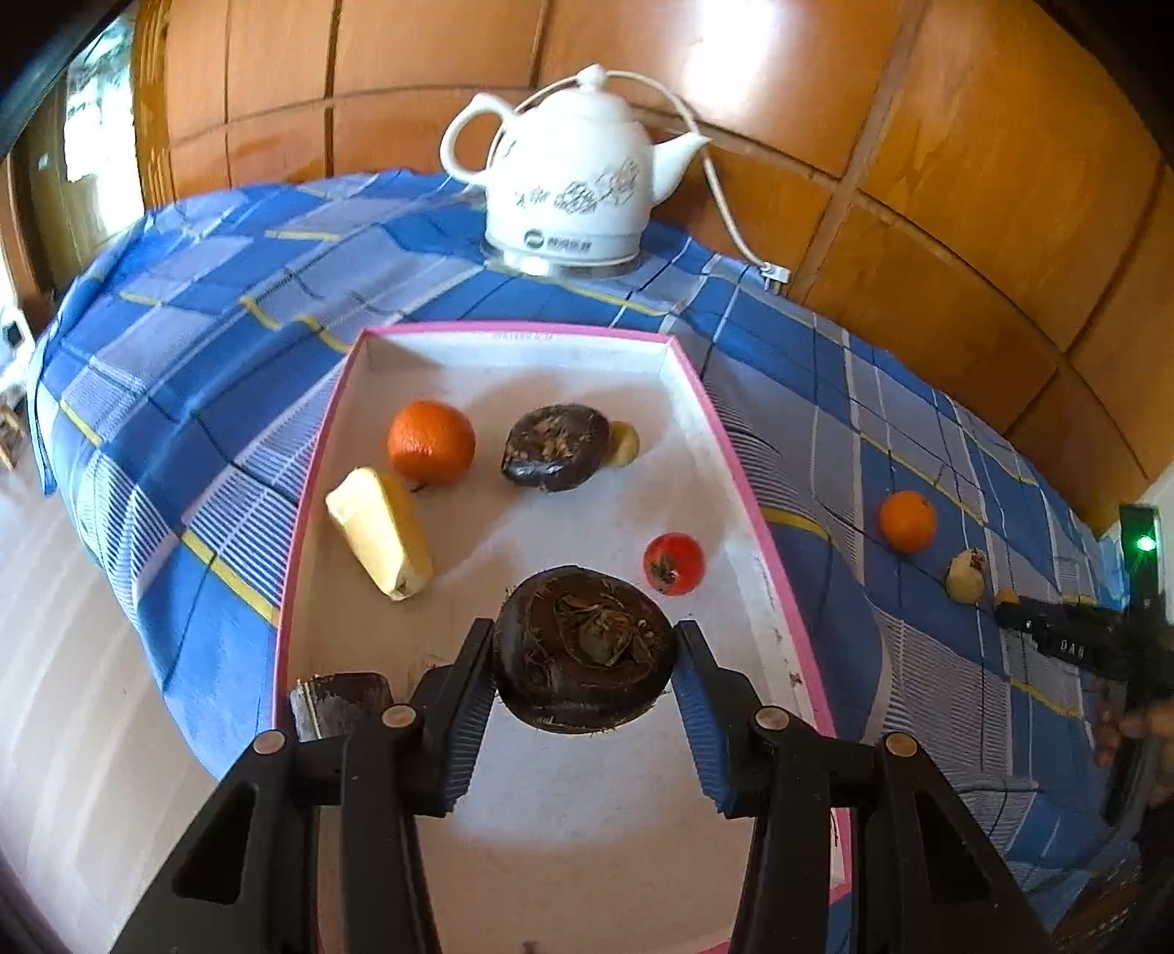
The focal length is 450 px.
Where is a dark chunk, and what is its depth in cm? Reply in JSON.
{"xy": [342, 705], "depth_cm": 10.9}
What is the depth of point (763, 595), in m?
0.180
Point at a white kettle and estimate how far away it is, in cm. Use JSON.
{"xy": [566, 169], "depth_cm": 27.8}
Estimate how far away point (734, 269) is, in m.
0.450
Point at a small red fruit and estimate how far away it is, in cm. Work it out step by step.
Location: (673, 563)
Edges: (664, 534), (684, 593)
Size in the image = √((684 − 664)² + (593 − 534)²) = 62 px
Actual size ≈ 2.5 cm
Depth = focal length × actual size ÷ size in the image = 450 × 2.5 ÷ 62 = 18.1 cm
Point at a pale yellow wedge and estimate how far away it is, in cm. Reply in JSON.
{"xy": [380, 533], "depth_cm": 14.7}
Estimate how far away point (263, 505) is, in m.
0.175
